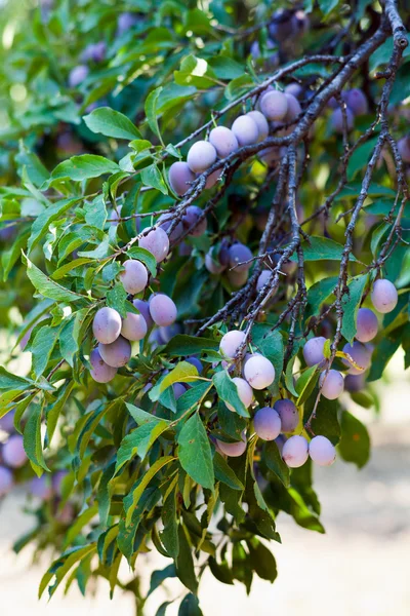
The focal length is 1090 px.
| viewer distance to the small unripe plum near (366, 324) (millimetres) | 1134 |
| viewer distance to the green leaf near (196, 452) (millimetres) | 969 |
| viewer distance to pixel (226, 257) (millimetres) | 1309 |
